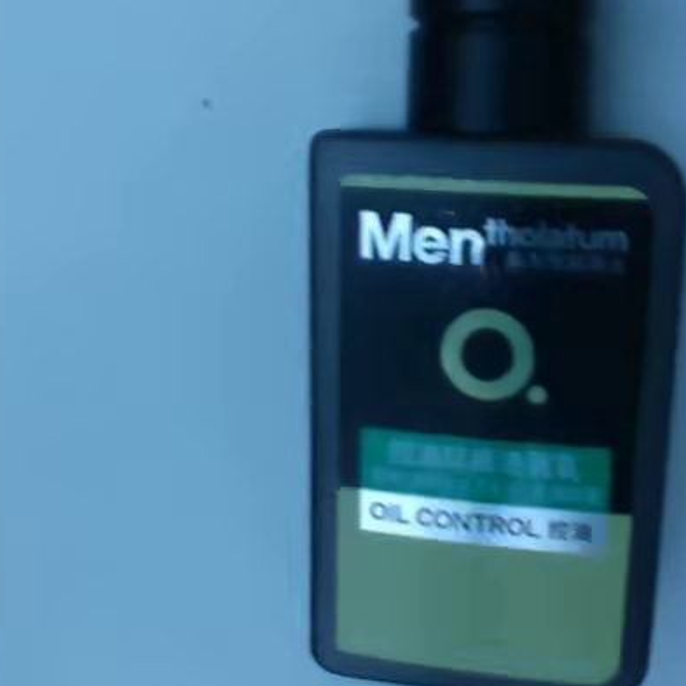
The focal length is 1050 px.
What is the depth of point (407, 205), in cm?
16.9
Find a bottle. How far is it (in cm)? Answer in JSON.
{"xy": [491, 412], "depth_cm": 17.6}
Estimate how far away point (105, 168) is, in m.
0.22
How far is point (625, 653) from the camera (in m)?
0.19
